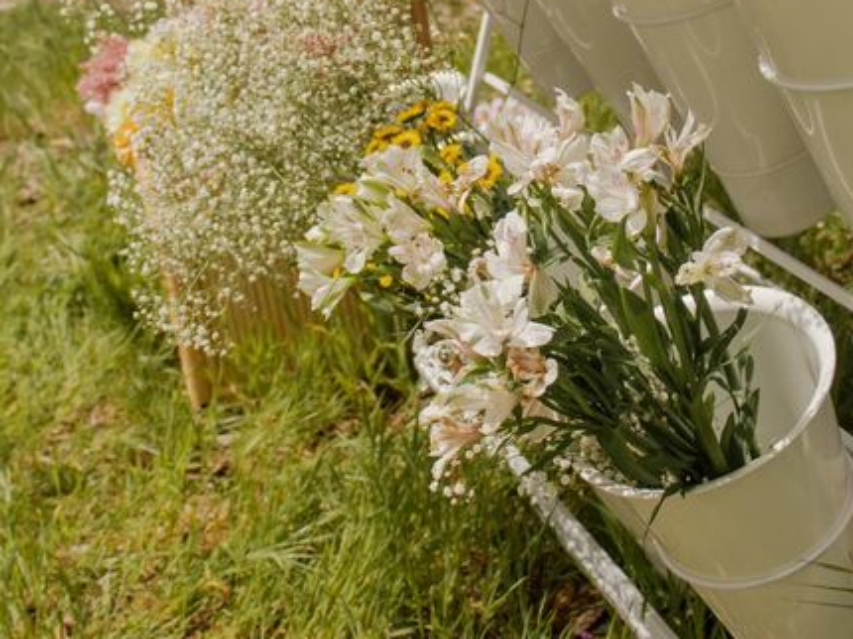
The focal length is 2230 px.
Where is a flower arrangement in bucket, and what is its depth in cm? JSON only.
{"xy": [246, 100], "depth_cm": 205.7}
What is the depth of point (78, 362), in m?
2.78
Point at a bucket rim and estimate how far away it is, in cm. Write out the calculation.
Position in the image: (804, 421)
Edges: (635, 501), (828, 326)
Size in pixels = √((828 − 635)² + (501 − 326)²) = 261 px
Physical size ≈ 21.0 cm
Depth = focal length × physical size ÷ size in pixels = 2230 × 21.0 ÷ 261 = 179.4 cm
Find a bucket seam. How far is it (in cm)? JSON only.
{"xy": [780, 568], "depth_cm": 171.0}
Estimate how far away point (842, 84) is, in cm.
161.0
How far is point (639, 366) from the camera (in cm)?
172.2
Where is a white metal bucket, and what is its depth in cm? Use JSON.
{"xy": [705, 62], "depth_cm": 183.5}
